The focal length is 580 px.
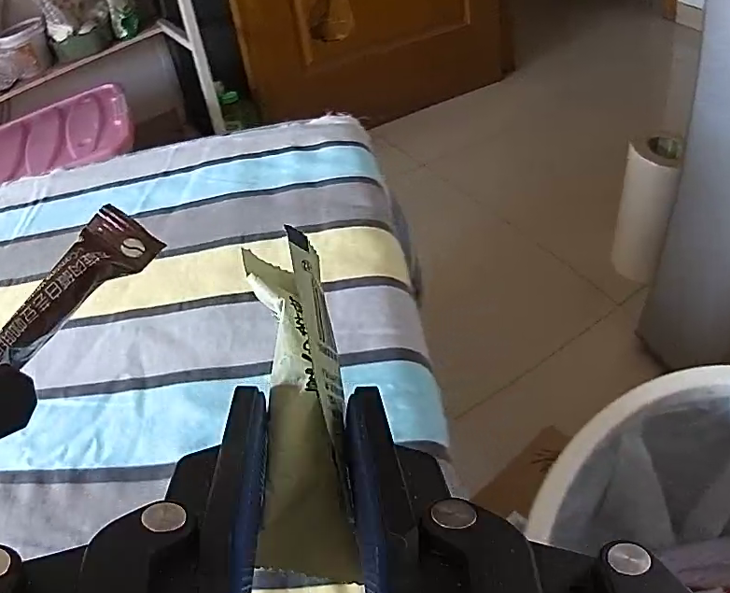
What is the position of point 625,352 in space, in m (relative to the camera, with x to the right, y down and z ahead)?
(0.424, 0.094, 0.863)

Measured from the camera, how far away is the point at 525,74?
5.434 feet

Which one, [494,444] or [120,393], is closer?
[120,393]

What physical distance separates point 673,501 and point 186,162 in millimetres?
437

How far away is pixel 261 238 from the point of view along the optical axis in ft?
1.114

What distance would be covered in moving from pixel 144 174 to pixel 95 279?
298 millimetres

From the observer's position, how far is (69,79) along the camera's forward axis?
45.37 inches

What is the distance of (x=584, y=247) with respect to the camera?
105.8cm

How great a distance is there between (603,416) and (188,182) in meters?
0.316

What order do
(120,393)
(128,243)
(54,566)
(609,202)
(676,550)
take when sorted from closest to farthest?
(54,566) < (128,243) < (120,393) < (676,550) < (609,202)

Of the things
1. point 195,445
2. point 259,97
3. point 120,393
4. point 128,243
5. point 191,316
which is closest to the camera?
point 128,243

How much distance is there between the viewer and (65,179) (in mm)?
428

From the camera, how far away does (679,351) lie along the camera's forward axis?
761mm

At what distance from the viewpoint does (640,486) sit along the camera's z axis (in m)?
0.312

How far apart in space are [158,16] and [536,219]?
999 mm

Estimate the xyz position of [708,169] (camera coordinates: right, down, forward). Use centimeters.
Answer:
(41.7, -14.4, 59.1)

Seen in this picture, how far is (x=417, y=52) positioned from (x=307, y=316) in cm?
143.6

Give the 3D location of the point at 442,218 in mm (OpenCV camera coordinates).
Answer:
(159, -157, 1166)

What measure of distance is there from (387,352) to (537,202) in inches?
39.33

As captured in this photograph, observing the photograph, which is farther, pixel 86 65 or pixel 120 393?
pixel 86 65

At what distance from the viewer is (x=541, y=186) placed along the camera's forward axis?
121.2 centimetres

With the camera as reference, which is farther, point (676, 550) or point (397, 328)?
point (676, 550)

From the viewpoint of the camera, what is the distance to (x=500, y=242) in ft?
3.595
